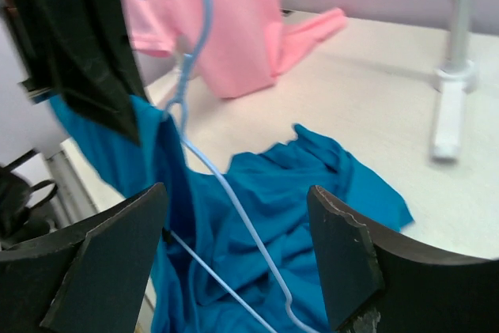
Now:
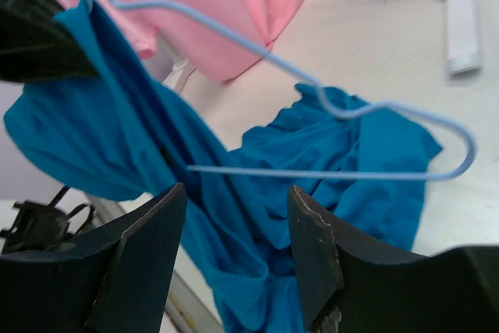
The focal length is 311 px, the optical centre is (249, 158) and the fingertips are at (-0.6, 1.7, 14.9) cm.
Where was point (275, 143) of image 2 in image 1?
[265, 175]
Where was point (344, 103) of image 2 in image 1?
[338, 157]
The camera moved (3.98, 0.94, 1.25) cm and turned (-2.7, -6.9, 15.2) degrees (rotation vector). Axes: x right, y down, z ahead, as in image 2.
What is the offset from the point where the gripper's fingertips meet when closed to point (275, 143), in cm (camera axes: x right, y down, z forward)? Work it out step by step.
Match in image 1: (265, 175)
Lens distortion: small
With the camera's turn undone = (265, 175) rotated by (2.7, 6.9, -15.2) degrees = (305, 151)
Shift in x = 305 - 275 = 30 px
Pixels from centre = 305 - 249 = 56 px
Depth = (focal length · move right - pixels from centre · move ahead) / shift = (311 · 3.98 - 56 · 1.25) / 30 = (1237.78 - 70) / 30 = 1167.78 / 30 = 38.9 cm
Right of the camera = (x - centre x) · depth / focal length = (275 - 249) · 38.9 / 311 = 3.3 cm
Down from the camera = (y - centre y) · depth / focal length = (143 - 158) · 38.9 / 311 = -1.9 cm
From the fingertips = (right, down, depth) - fingertips = (3.3, -1.9, 38.9) - (-0.6, 1.7, 14.9) = (3.9, -3.6, 24.0) cm
Between the fingers? no
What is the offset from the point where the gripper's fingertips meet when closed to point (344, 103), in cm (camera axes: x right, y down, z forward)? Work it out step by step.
Match in image 1: (338, 157)
Lens distortion: small
With the camera's turn undone = (338, 157) rotated by (2.7, 6.9, -15.2) degrees = (375, 113)
Shift in x = 375 - 344 = 31 px
Pixels from centre = 375 - 249 = 126 px
Depth = (focal length · move right - pixels from centre · move ahead) / shift = (311 · 3.98 - 126 · 1.25) / 31 = (1237.78 - 157.5) / 31 = 1080.28 / 31 = 34.8 cm
Right of the camera = (x - centre x) · depth / focal length = (344 - 249) · 34.8 / 311 = 10.6 cm
Down from the camera = (y - centre y) · depth / focal length = (103 - 158) · 34.8 / 311 = -6.2 cm
From the fingertips = (right, down, depth) - fingertips = (10.6, -6.2, 34.8) - (-0.6, 1.7, 14.9) = (11.2, -7.9, 19.9) cm
Between the fingers? no
